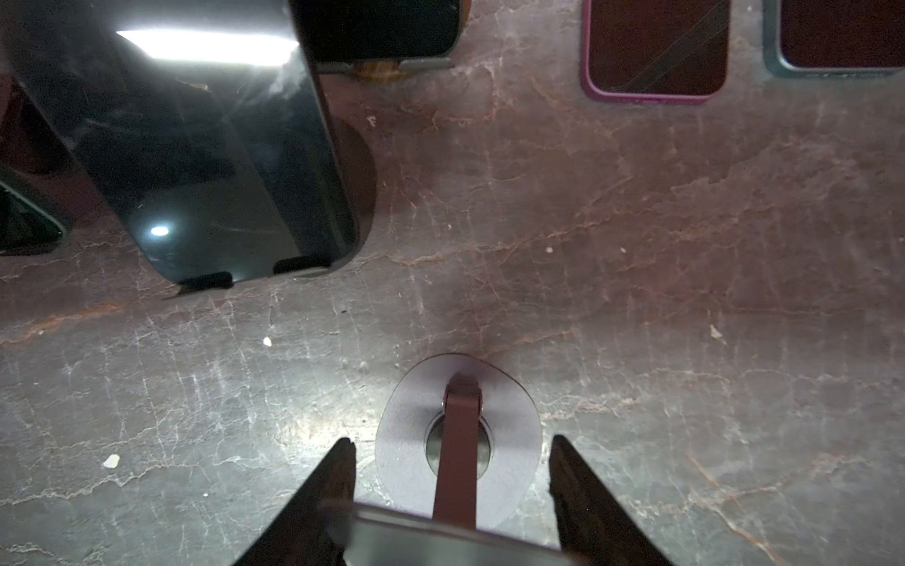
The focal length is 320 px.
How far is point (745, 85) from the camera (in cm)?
16.7
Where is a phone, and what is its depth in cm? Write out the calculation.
Location: (655, 54)
Endpoints: (583, 46), (727, 52)
Apparent size = √((727 − 583)² + (52 − 46)²) = 144 px
Physical size ≈ 7.2 cm
Depth = focal length × physical size ÷ apparent size = 320 × 7.2 ÷ 144 = 16.0 cm
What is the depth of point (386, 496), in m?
0.166
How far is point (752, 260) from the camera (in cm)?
16.6
